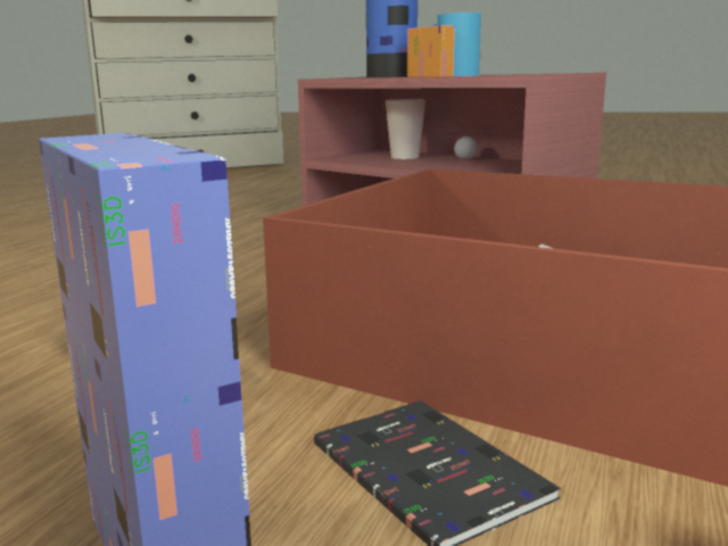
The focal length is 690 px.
the book at pixel (x=436, y=473) distance from viewpoint (millimetres): 546
the ball at pixel (x=465, y=148) distance from viewpoint (millimetres): 1202
the box at pixel (x=431, y=51) distance from viewpoint (millimetres): 1062
point (x=534, y=336) distance from viewpoint (millimetres): 596
